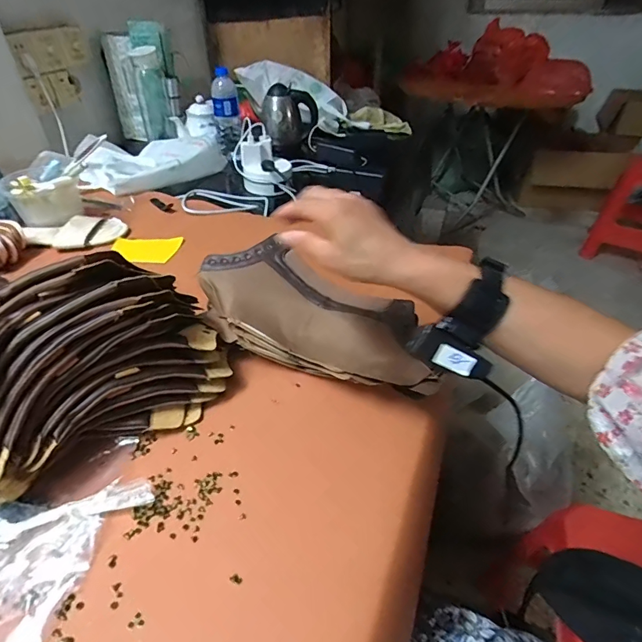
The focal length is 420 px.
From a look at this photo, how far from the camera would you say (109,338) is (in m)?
0.410

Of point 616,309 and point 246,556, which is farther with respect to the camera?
point 616,309

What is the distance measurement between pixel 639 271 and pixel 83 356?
1.894 metres

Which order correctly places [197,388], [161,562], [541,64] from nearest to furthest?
[161,562], [197,388], [541,64]

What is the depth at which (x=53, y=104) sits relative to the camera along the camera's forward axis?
1.033 meters

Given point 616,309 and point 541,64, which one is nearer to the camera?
point 541,64

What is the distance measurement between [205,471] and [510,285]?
13.20 inches

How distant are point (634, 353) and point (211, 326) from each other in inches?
16.62

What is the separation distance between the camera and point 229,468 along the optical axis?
0.424 meters

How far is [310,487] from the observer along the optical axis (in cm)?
42.0

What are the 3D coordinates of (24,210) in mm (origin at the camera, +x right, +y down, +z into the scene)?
(-581, -216, 819)

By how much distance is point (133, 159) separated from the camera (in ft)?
3.287

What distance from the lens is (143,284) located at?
0.417 meters

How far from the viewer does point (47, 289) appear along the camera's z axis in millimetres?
399

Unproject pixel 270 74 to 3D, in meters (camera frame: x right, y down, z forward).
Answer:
(-0.158, -0.776, 1.318)

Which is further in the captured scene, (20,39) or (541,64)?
(541,64)

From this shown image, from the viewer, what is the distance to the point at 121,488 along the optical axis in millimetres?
389

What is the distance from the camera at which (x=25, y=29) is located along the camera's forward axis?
930mm

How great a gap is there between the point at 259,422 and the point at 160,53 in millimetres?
1157

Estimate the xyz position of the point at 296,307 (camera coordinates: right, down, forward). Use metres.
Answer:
(-0.031, -0.017, 0.544)

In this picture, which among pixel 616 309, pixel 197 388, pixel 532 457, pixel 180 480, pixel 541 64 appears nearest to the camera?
pixel 180 480

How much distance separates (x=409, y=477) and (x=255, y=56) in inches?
58.75

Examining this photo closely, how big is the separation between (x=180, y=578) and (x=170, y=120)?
3.893 feet
